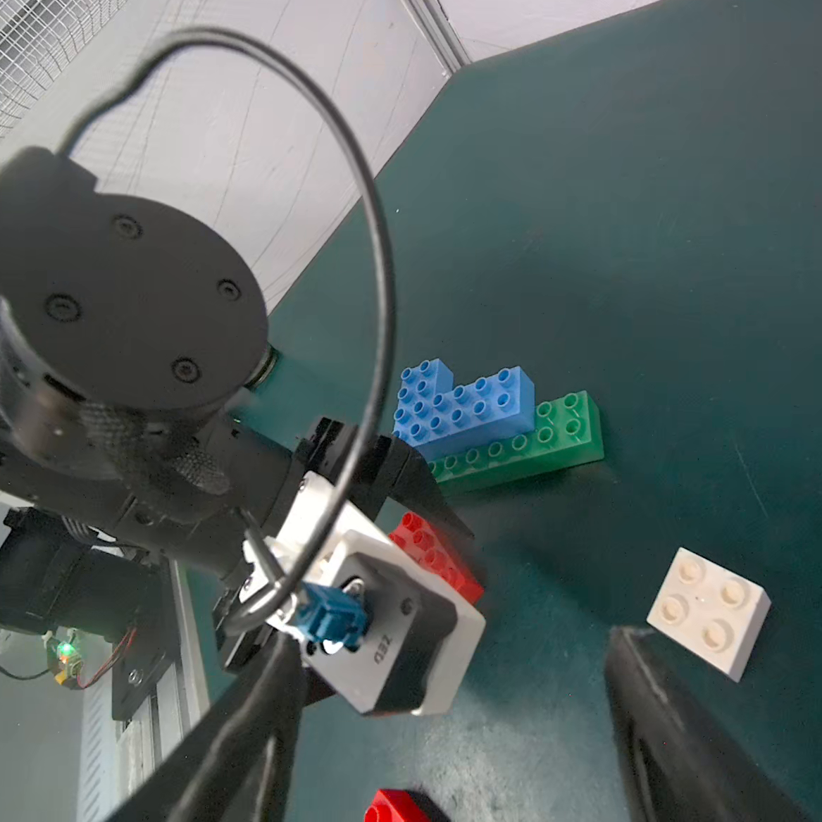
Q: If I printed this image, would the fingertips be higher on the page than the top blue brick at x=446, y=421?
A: No.
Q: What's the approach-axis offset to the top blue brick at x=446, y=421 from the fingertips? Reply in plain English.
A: The top blue brick at x=446, y=421 is 194 mm ahead.
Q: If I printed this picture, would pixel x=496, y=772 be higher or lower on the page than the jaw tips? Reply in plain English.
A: Pixel x=496, y=772 is lower in the picture.
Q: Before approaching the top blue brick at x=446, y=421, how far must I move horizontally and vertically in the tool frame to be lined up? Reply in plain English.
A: Move 3 mm right and 57 mm down.
